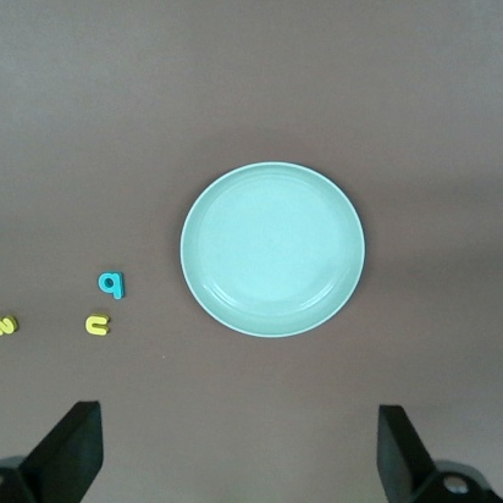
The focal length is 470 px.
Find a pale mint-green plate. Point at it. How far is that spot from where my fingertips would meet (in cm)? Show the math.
Where the fingertips would meet: at (244, 415), depth ~ 16.4 cm
Pale mint-green plate: at (274, 238), depth ~ 52.6 cm
Forward = object depth - fingertip depth = 52.6 - 16.4 = 36.2 cm
Right of the fingertips ~ 1.0 cm
Down from the fingertips ~ -6.5 cm
Straight-line distance = sqrt(forward**2 + right**2 + down**2) = sqrt(36.2**2 + 1.0**2 + (-6.5)**2) = 36.8 cm
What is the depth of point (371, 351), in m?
0.569
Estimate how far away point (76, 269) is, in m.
0.538
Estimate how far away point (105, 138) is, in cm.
49.6
